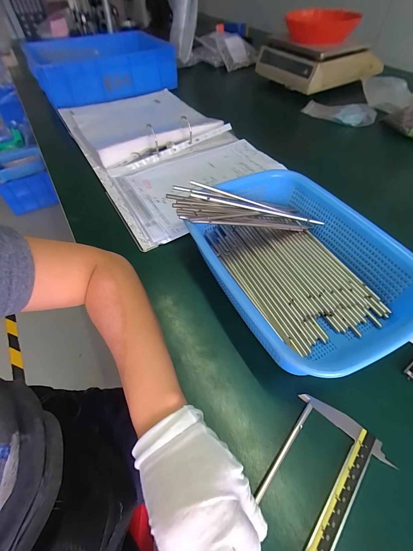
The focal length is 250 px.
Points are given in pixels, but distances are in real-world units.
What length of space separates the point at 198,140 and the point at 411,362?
1.749 ft

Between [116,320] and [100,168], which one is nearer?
[116,320]

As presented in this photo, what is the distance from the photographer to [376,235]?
31.1 cm

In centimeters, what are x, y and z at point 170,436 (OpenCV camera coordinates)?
(-2.9, 13.0, 20.2)

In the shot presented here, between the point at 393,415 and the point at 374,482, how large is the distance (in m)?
0.066

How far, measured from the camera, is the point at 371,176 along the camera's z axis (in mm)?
730

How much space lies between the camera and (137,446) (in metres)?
0.211

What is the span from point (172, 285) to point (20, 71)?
1.005 metres

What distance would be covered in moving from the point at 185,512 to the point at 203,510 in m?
0.012

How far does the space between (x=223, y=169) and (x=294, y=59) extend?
0.449 meters

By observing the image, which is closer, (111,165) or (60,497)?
(60,497)

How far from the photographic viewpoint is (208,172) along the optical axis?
51.8 cm

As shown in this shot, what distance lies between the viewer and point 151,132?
496 millimetres

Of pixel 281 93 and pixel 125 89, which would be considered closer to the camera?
pixel 125 89

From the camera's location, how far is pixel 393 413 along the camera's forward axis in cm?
25.4

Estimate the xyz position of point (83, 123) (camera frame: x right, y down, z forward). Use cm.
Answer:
(-28.8, -35.5, 58.5)

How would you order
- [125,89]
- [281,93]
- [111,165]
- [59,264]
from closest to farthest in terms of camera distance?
[59,264]
[111,165]
[125,89]
[281,93]

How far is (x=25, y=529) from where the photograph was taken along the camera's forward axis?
10.16 inches

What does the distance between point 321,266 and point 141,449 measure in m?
0.305

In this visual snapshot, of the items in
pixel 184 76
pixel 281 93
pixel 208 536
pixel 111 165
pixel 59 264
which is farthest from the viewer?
pixel 184 76

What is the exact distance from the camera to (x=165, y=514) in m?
0.167

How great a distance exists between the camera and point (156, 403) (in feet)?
0.727

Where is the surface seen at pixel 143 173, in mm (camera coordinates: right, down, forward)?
(-126, -204, 498)
